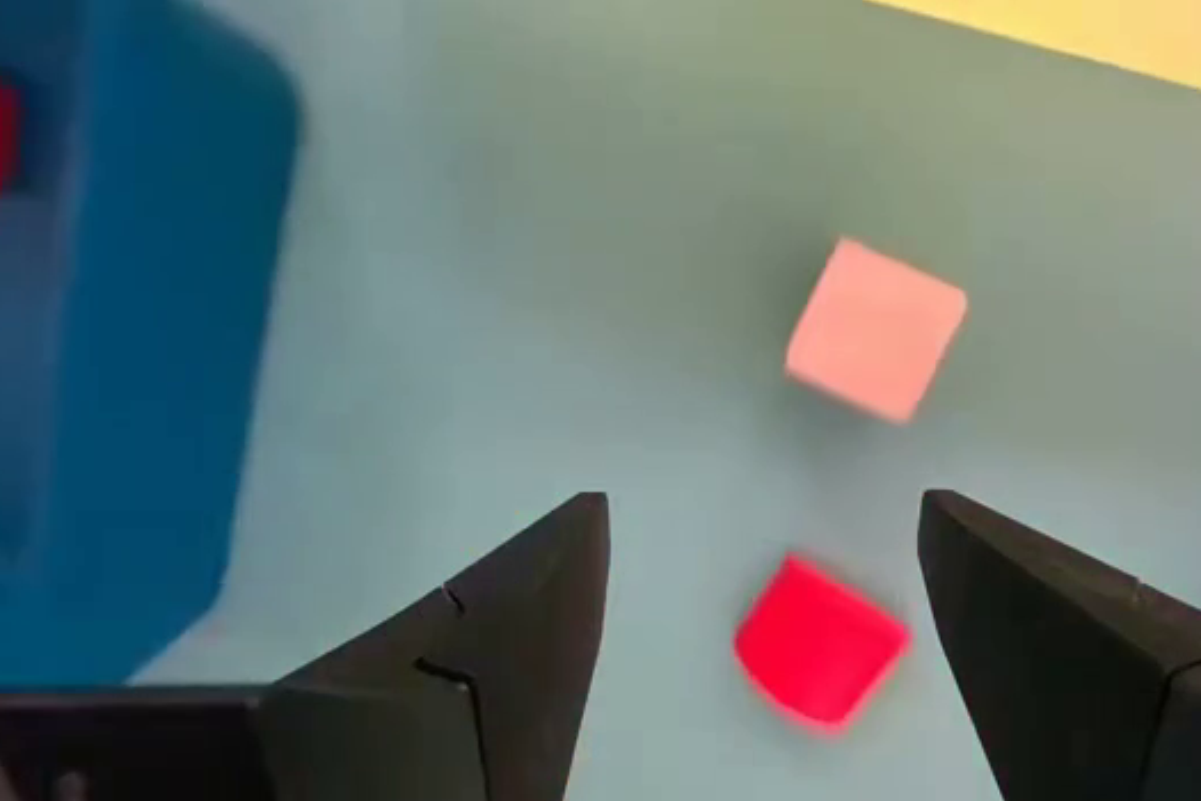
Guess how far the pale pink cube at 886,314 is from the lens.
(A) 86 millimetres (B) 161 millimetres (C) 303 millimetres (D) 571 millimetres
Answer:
B
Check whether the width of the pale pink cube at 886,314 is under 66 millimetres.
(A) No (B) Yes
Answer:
B
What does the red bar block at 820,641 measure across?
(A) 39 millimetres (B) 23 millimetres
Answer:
A
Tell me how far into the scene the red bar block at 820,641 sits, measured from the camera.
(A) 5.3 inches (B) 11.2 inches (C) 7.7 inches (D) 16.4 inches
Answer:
C
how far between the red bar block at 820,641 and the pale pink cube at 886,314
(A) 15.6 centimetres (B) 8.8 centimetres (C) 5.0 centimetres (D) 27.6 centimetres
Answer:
B
